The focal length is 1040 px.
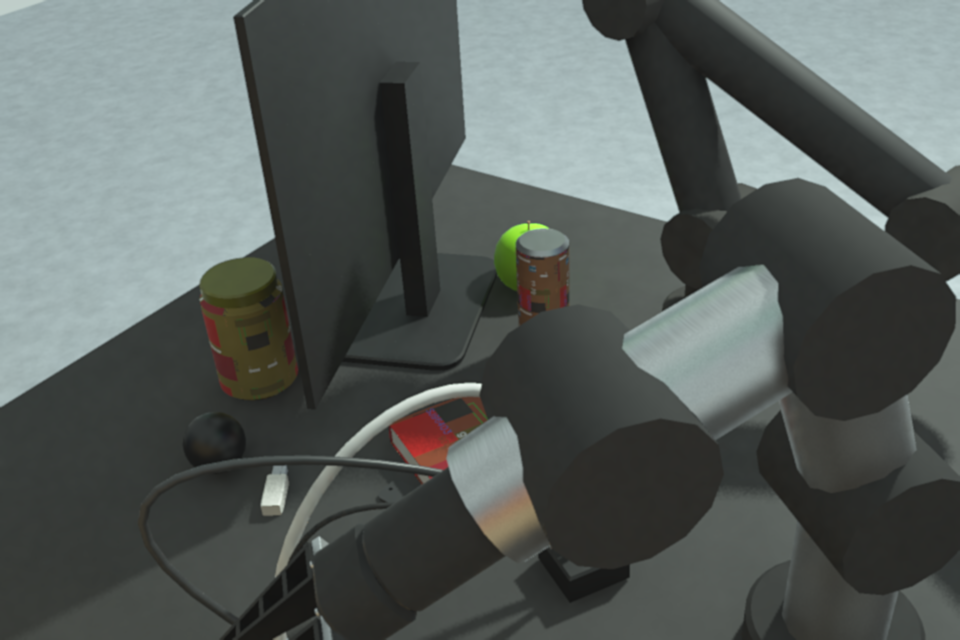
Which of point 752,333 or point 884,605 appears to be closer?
point 752,333

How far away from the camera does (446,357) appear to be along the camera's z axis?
1.082 meters

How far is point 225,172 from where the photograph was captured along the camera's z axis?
3.636 m

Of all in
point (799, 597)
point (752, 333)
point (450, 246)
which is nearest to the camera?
point (752, 333)

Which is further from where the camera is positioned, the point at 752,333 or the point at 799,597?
the point at 799,597

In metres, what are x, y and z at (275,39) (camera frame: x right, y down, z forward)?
(-0.150, -0.206, 0.767)

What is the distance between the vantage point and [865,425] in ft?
1.941

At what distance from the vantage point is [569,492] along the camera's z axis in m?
0.492

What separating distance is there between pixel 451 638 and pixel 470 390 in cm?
19.5

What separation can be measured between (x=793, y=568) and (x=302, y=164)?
1.573 feet

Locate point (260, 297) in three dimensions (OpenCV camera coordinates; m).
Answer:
(-0.209, -0.021, 0.995)

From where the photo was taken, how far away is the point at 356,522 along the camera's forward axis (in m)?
0.906

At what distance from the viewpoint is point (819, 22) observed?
456.1 cm

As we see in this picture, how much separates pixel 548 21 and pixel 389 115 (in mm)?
3945

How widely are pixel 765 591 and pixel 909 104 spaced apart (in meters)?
3.455

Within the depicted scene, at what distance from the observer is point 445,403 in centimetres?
99.7

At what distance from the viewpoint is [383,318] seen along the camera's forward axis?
45.20 inches
